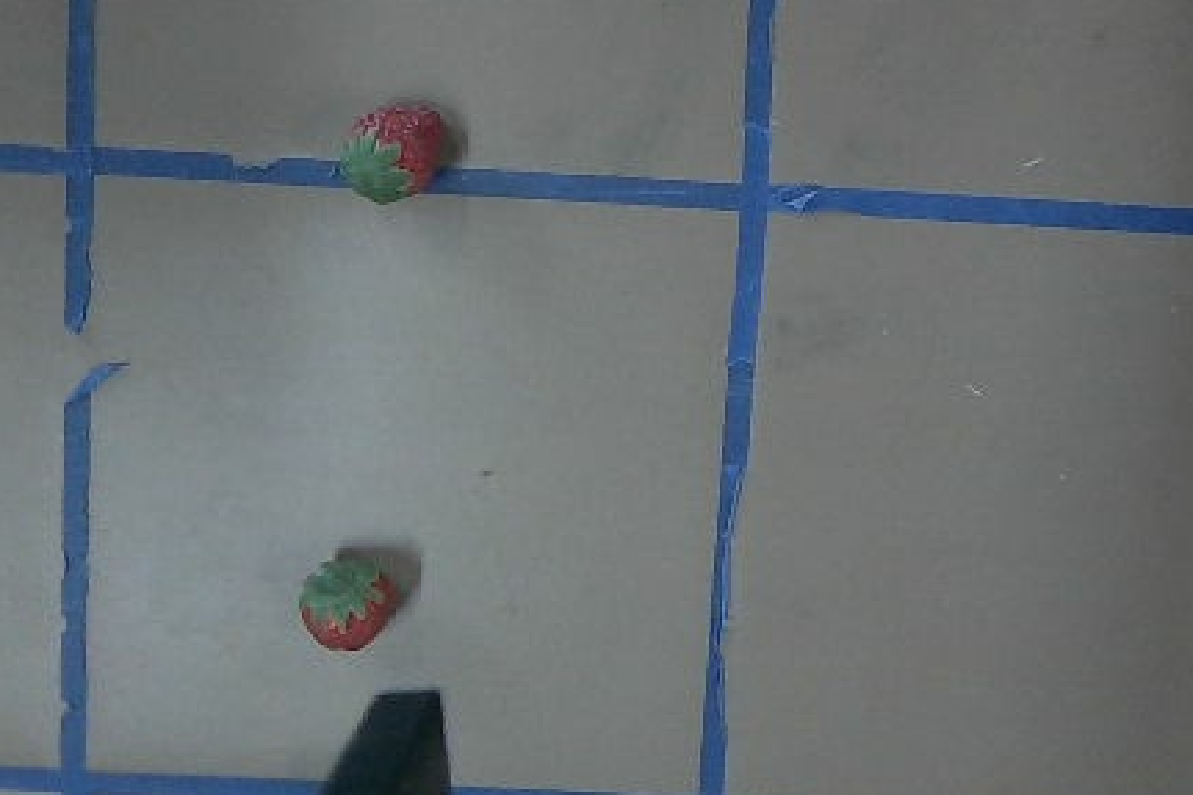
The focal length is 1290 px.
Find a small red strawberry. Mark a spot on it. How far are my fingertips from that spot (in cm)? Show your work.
Where the fingertips would meet: at (829, 714), depth ≈ 16.0 cm
Small red strawberry: at (391, 142), depth ≈ 43.7 cm
Forward = object depth − fingertip depth = 43.7 − 16.0 = 27.7 cm
Right of the fingertips ≈ -12.8 cm
Down from the fingertips ≈ -9.5 cm
Distance = √(forward² + right² + down²) = √(27.7² + (-12.8)² + (-9.5)²) = 32.0 cm
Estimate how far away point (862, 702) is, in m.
0.494
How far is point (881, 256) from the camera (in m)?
0.475
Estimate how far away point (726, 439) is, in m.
0.481
